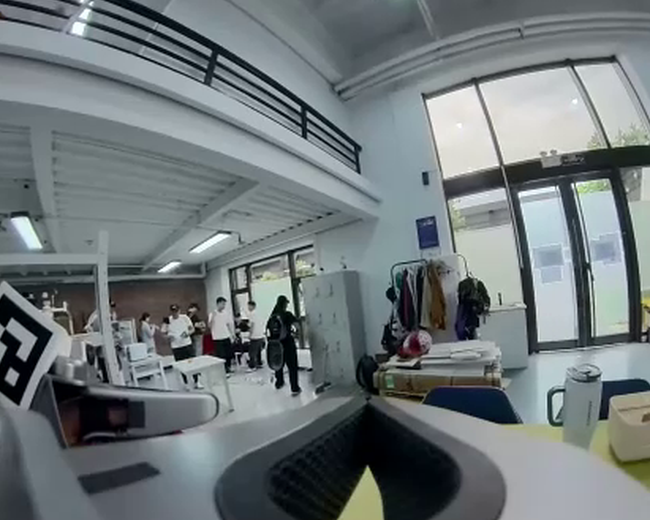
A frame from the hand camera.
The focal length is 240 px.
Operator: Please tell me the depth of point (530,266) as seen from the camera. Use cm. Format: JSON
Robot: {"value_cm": 250}
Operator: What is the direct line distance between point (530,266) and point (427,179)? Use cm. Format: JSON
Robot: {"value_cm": 193}
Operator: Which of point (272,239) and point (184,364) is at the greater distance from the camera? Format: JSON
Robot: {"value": "point (272,239)"}
